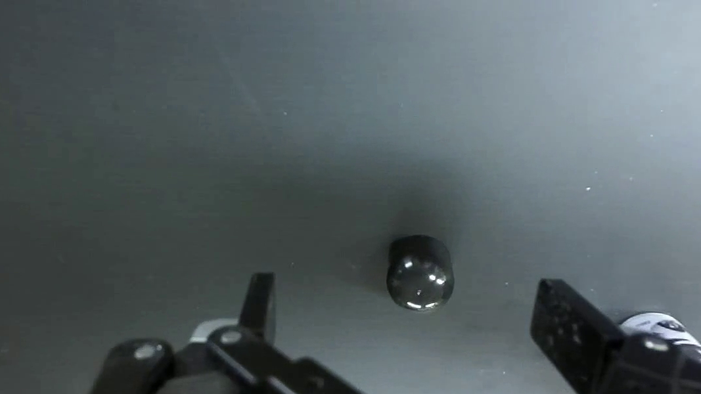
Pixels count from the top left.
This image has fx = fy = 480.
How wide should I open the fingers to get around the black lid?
Approx. 1.9 in.
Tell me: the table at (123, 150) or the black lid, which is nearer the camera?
The black lid.
